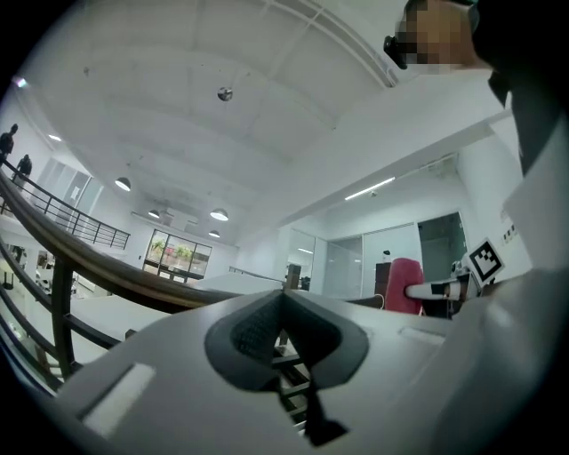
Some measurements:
Q: Camera distance of point (173, 255)?
A: 5.28 m.
Q: What's the range from the camera to point (260, 163)?
A: 3.02 m.
Q: For this image, is the camera closer to point (245, 195) or not, when compared with point (269, 281)?
A: No.
